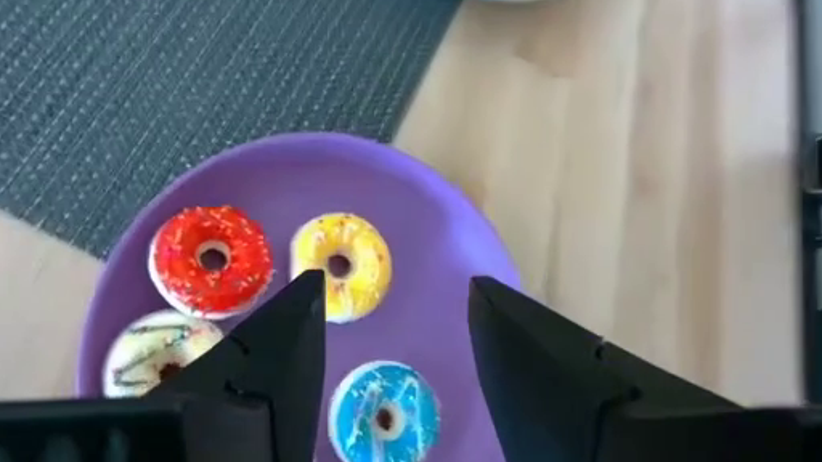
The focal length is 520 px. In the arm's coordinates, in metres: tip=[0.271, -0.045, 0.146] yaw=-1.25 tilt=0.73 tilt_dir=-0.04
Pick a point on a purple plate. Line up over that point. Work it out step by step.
Purple plate: pixel (434, 225)
Spot straight below the gripper: (284, 342)
Offset right in the picture ≈ 0.072 m
Offset up in the picture ≈ 0.059 m
Picture right, in the arm's axes = (cos(yaw), sin(yaw)) = (cos(-1.25), sin(-1.25)) = (0.315, -0.949)
Picture up, in the arm's axes = (-sin(yaw), cos(yaw)) = (0.949, 0.315)
Move = offset right · picture right + offset up · picture up = 0.072 · (0.315, -0.949) + 0.059 · (0.949, 0.315) = (0.079, -0.050) m
Goal = tip + move = (0.271, -0.045) + (0.079, -0.050) = (0.350, -0.095) m
Distance to move = √(0.079² + (-0.050)²) = 0.093 m
Lined up before moving (within 0.02 m)? 0.093 ≥ 0.02, so no
